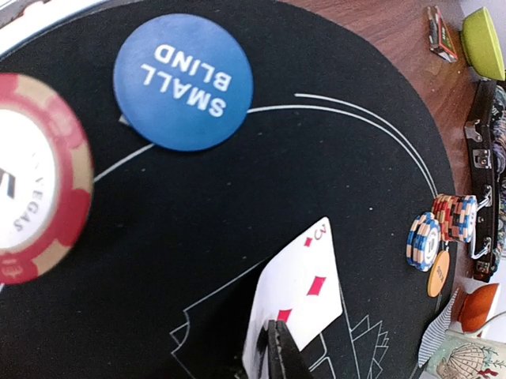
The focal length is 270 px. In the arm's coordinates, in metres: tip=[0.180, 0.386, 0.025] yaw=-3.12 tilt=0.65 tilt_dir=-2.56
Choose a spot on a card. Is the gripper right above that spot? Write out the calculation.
Card: pixel (297, 292)
Where the gripper would land: (244, 317)
Gap right in the picture ≈ 0.026 m
Gap up in the picture ≈ 0.005 m
Picture right, in the arm's axes = (cos(yaw), sin(yaw)) = (cos(-3.12), sin(-3.12)) = (-1.000, -0.022)
Picture up, in the arm's axes = (-sin(yaw), cos(yaw)) = (0.022, -1.000)
Move = gap right × picture right + gap up × picture up = 0.026 × (-1.000, -0.022) + 0.005 × (0.022, -1.000) = (-0.026, -0.006) m
Target = tip + move = (0.180, 0.386) + (-0.026, -0.006) = (0.154, 0.380) m
Length of the move = √((-0.026)² + (-0.006)²) = 0.027 m
Lined up (within 0.02 m)? 0.027 ≥ 0.02, so no
